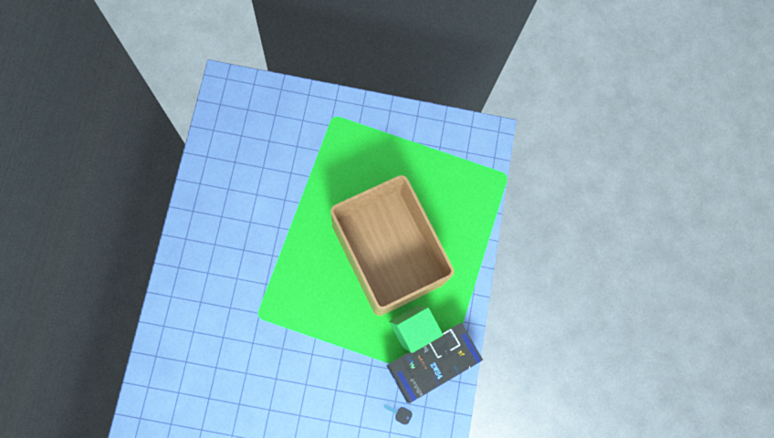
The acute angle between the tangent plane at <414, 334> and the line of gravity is 79 deg.
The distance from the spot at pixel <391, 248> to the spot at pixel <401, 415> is 25.5 cm.
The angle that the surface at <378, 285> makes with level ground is 0 deg.
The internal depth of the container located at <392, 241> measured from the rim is 8.6 cm.
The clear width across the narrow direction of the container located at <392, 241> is 11.8 cm.
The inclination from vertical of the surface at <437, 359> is 90 deg.
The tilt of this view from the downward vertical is 14 deg.
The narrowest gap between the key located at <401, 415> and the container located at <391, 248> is 13.4 cm.
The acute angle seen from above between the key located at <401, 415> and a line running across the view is 27 deg.
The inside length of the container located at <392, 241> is 16.2 cm.
